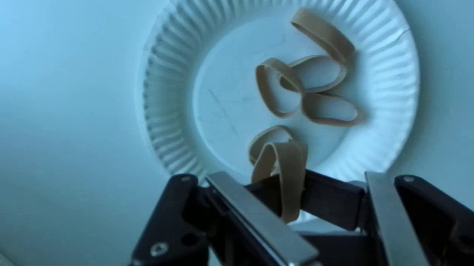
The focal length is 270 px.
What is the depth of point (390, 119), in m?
0.231
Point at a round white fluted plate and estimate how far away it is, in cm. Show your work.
Location: (214, 36)
Endpoints: (139, 91), (418, 91)
Size in pixels = 418 - 139 = 279 px
True size: about 22.9 cm
Distance from the camera = focal length * true size / size in pixels = 270 * 22.9 / 279 = 22.2 cm
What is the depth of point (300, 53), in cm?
22.4
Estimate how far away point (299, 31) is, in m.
0.218
